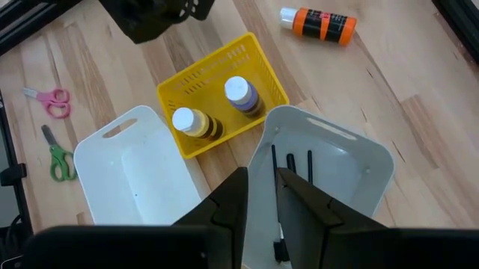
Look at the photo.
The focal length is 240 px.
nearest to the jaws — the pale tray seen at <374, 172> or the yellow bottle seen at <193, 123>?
yellow bottle
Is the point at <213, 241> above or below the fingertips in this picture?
below
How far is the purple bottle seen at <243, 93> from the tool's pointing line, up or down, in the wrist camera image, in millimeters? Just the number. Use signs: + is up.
8
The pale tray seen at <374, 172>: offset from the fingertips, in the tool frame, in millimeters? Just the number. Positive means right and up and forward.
143, -80, 148
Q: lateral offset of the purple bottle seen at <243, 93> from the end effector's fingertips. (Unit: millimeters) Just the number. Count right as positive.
-7
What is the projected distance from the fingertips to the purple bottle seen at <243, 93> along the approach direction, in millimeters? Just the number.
162
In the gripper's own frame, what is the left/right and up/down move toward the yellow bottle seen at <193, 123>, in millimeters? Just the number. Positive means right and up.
-62, -27
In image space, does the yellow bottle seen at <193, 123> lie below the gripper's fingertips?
no
